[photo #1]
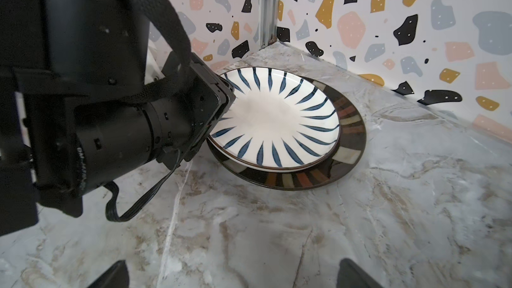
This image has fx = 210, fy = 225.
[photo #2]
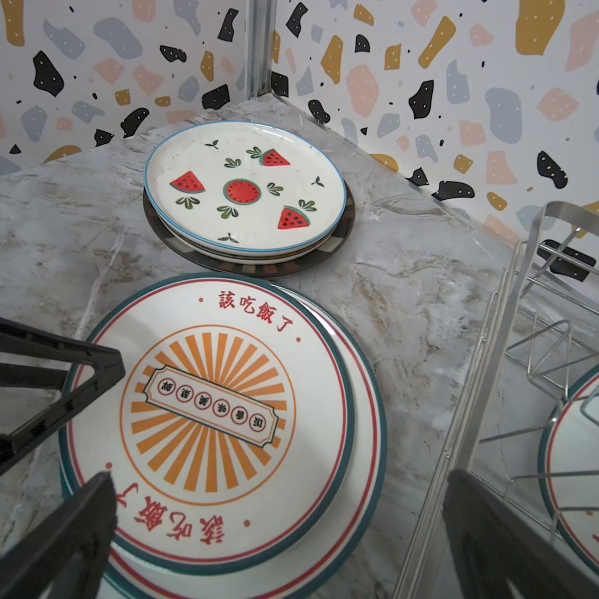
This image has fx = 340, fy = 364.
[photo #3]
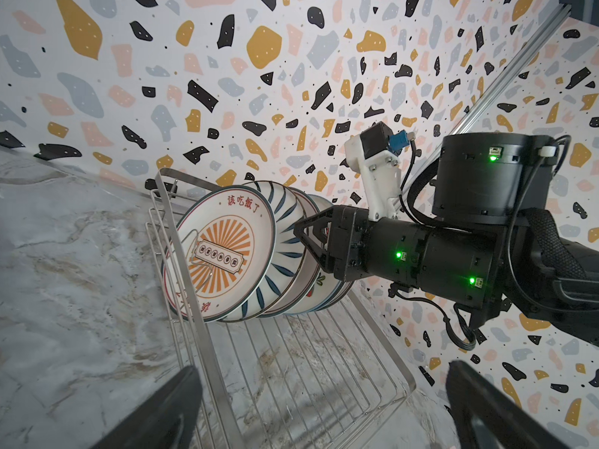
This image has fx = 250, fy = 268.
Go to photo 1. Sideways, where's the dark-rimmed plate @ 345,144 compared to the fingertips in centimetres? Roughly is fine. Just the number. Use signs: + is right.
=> 15
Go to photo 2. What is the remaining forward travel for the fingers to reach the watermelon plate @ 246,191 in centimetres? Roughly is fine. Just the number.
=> 30
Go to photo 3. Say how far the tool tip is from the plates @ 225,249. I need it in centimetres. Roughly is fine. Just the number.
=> 29
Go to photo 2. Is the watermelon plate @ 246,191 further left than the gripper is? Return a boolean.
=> True
